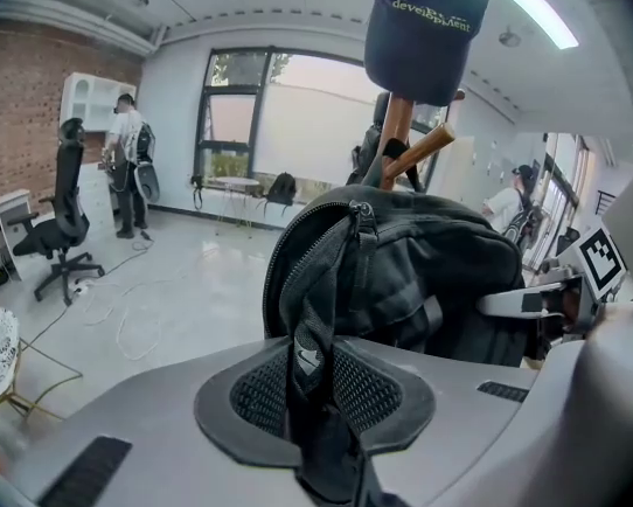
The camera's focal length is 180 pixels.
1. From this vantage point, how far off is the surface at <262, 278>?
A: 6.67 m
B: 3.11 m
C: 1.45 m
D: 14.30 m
C
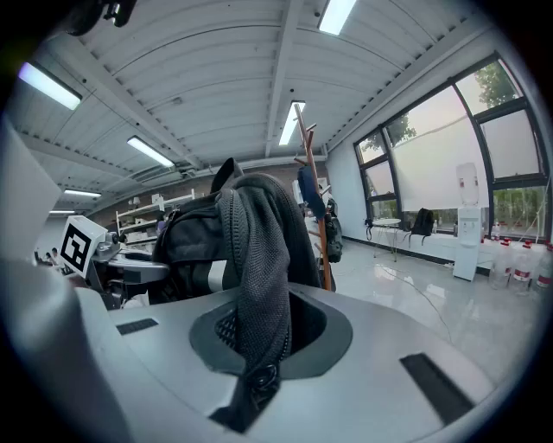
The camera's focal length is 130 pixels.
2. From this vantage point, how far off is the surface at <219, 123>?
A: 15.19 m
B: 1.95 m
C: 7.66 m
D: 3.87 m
B
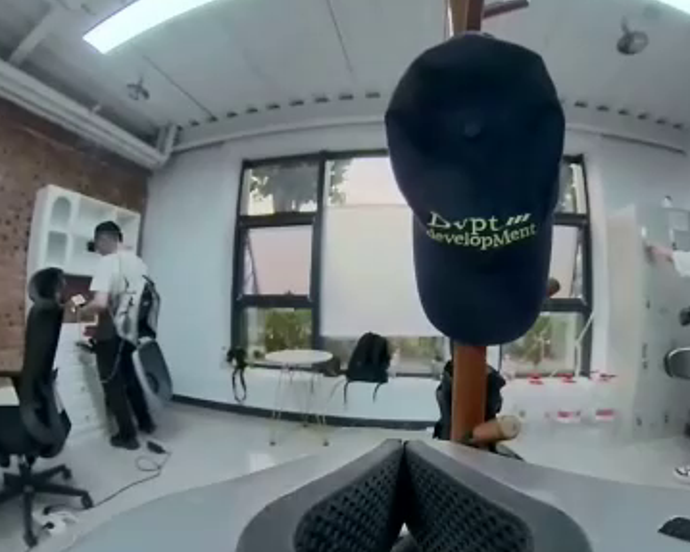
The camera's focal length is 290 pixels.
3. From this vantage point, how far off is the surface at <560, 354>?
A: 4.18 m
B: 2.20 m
B
